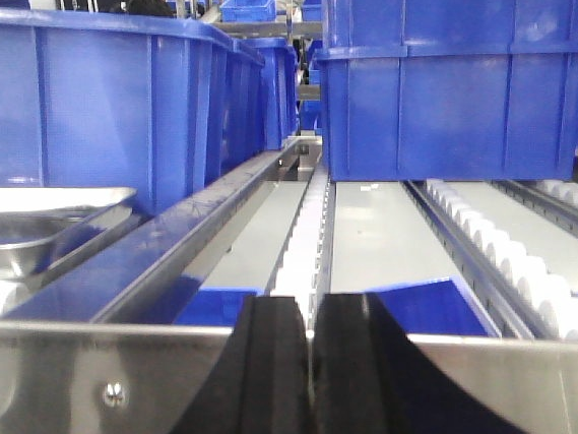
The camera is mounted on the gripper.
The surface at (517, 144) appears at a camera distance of 0.646m.
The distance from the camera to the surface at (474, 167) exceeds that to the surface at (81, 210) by 0.232m.
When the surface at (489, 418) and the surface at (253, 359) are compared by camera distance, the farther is the surface at (253, 359).
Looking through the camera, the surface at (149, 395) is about 0.168m away.
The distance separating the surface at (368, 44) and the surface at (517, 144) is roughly 0.234m.
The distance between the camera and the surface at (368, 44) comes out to 0.626m.
